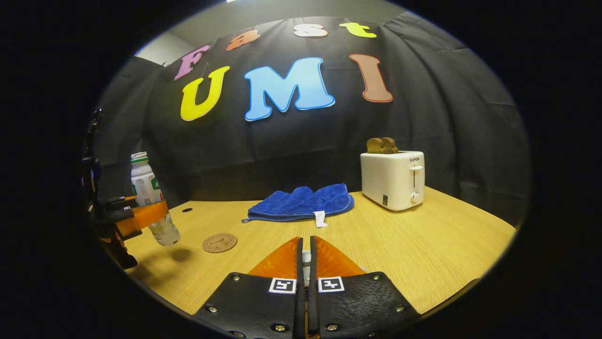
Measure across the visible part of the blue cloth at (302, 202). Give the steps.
Physical size: about 30.7 cm
Opposite edges: (249, 208), (352, 197)
Apparent size = sqrt((352 - 249)^2 + (208 - 197)^2) = 104 px
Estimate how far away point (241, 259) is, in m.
0.207
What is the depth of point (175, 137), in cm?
65.3
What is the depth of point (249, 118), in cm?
60.8
